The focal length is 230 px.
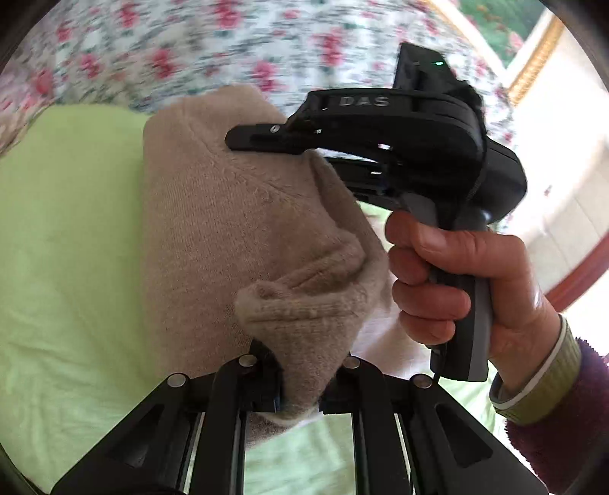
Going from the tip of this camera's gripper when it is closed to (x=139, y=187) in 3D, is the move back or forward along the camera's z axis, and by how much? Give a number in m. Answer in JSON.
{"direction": "forward", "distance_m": 0.065}

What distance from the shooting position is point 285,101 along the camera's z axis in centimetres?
25.7

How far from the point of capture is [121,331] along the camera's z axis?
11.7 cm

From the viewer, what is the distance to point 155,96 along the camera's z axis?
219 millimetres

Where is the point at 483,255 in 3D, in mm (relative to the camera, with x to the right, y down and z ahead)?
(72, 0, 72)

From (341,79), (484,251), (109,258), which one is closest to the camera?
(484,251)

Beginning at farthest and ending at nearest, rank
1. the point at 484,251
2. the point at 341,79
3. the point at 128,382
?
the point at 341,79, the point at 128,382, the point at 484,251

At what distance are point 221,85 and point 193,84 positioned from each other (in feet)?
0.127

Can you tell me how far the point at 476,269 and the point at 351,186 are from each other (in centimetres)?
8.7

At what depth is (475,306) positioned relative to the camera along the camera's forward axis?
7.9cm

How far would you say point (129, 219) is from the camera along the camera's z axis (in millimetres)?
168

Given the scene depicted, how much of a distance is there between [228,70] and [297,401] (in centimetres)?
31.8

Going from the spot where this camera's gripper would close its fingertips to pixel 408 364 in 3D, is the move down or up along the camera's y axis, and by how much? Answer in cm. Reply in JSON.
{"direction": "down", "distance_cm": 5.3}

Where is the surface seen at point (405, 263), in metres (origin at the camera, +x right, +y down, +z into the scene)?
(0.046, 0.003, 0.097)

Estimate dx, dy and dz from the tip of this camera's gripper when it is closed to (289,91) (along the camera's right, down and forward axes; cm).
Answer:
(-1.4, -24.2, 11.4)

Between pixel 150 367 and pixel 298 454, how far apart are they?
0.426ft

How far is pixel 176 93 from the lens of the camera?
0.737 ft

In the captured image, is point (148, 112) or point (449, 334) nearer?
point (449, 334)

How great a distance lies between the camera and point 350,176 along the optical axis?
13.5 cm

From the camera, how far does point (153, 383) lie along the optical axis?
11.0 centimetres

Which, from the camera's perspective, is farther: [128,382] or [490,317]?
[128,382]

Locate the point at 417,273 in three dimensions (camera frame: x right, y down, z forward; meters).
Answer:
(0.050, 0.008, 0.093)

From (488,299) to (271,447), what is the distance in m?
0.172

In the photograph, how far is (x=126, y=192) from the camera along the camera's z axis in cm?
18.4

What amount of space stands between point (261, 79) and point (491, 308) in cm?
31.1

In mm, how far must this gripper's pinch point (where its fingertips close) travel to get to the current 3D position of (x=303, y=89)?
268

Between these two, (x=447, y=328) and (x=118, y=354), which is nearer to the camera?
(x=447, y=328)
